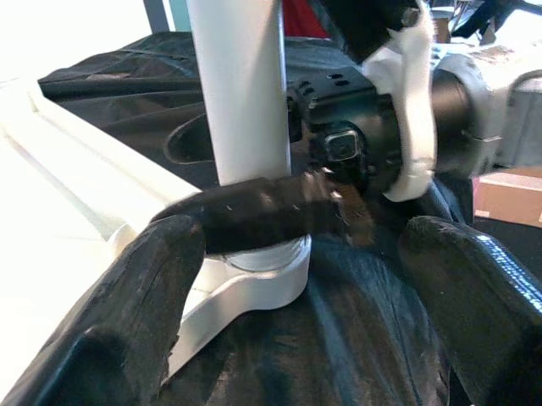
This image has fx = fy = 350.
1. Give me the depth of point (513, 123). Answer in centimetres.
14.7 centimetres
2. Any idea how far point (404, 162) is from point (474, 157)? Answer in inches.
1.6 inches
